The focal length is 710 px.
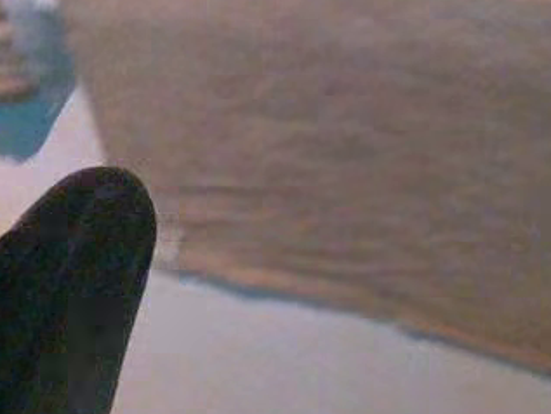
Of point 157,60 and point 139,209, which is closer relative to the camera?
point 139,209

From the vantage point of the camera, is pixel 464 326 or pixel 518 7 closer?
pixel 518 7

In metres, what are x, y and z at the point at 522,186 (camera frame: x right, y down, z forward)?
(0.116, -0.010, 0.325)

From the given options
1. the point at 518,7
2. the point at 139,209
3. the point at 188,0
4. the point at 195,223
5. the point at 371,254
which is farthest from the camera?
the point at 195,223

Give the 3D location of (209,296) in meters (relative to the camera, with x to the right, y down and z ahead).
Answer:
(-0.044, 0.059, 0.483)

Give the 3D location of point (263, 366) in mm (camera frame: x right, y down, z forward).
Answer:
(-8, 108, 497)

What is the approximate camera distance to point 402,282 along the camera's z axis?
1.298 ft

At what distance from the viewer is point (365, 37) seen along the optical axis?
317mm

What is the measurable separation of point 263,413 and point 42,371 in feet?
1.56

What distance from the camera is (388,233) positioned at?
0.38 meters

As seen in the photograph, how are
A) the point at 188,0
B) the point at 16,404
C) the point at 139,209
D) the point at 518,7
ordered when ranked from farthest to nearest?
1. the point at 188,0
2. the point at 518,7
3. the point at 139,209
4. the point at 16,404

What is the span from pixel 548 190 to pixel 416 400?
18.6cm

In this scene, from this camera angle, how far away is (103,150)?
1.452 feet

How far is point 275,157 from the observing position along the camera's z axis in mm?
381

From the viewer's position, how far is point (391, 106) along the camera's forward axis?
331 mm

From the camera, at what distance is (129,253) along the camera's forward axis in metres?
0.09

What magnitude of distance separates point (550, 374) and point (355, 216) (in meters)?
0.14

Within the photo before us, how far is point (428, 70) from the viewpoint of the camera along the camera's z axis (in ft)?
1.02

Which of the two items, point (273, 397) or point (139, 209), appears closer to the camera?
point (139, 209)

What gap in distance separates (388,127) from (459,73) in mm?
47

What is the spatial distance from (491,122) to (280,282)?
17.9 cm

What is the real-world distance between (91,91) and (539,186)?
10.06 inches

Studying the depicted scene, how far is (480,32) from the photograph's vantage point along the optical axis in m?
0.29
